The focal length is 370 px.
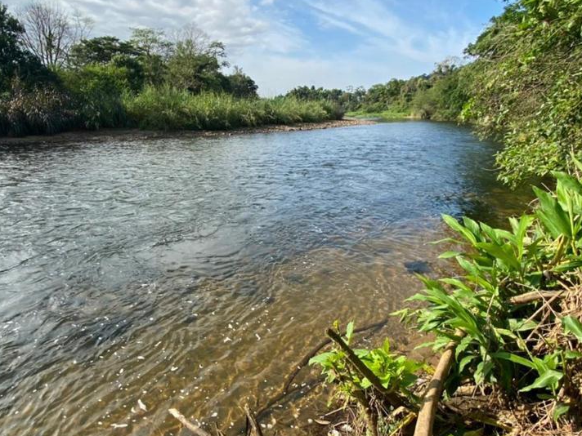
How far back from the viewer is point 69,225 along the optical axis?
6145 millimetres

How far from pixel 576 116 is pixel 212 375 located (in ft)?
16.6

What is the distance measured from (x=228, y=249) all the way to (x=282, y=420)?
10.9 feet

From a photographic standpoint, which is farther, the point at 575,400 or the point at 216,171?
the point at 216,171

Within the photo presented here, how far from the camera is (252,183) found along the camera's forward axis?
1054cm

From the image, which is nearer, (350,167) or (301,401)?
(301,401)

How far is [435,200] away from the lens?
9611 millimetres

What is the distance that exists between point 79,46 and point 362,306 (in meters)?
51.5

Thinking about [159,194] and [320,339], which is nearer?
[320,339]

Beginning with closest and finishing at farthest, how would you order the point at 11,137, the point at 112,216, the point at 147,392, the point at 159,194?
the point at 147,392, the point at 112,216, the point at 159,194, the point at 11,137

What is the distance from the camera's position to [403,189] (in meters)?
10.8

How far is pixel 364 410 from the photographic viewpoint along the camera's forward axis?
202 cm

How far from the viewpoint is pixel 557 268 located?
2.13m

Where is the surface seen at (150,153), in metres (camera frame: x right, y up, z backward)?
(-6.37, 2.93, -15.77)

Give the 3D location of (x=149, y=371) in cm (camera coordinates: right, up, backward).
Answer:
(-122, -131, -298)

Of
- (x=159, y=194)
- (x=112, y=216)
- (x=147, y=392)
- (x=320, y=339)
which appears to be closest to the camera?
(x=147, y=392)

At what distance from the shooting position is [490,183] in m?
11.7

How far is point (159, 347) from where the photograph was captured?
3.29 m

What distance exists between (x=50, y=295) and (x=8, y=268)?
1175mm

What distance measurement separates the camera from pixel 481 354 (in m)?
2.08

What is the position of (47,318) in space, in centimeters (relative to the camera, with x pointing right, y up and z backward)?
(-257, -106, -355)

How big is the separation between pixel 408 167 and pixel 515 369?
1313 cm

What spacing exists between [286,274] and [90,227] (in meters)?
3.77
